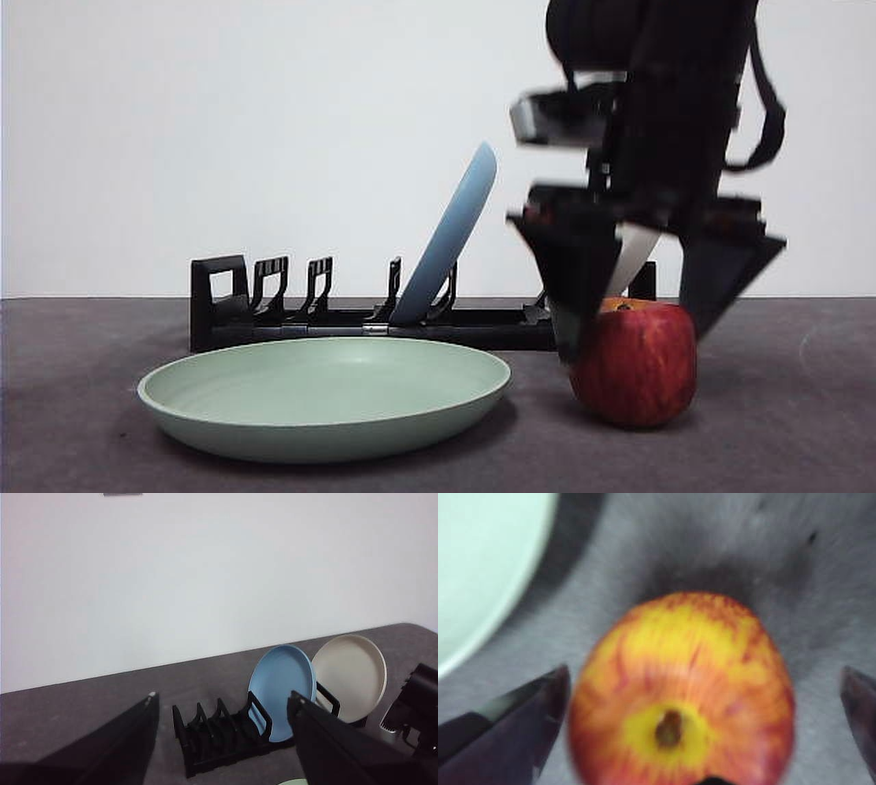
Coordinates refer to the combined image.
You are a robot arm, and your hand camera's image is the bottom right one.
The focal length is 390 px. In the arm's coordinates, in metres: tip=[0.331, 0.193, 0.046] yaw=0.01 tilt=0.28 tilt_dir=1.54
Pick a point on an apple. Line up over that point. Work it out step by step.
Apple: pixel (680, 698)
Spot straight below the gripper: (707, 677)
Offset right in the image: about -0.007 m
Offset up in the image: about 0.003 m
Image right, in the arm's axes = (cos(yaw), sin(yaw)) = (cos(0.01), sin(0.01)) = (1.000, 0.010)
Image up, in the arm's axes = (-sin(yaw), cos(yaw)) = (-0.010, 1.000)
Move = offset right * image right + offset up * image up = -0.007 * (1.000, 0.010) + 0.003 * (-0.010, 1.000) = (-0.007, 0.003) m
Target = tip + move = (0.331, 0.193) + (-0.007, 0.003) = (0.324, 0.196) m
Distance to move = sqrt((-0.007)^2 + 0.003^2) = 0.008 m
Lined up already (within 0.02 m)? 0.008 < 0.02, so yes
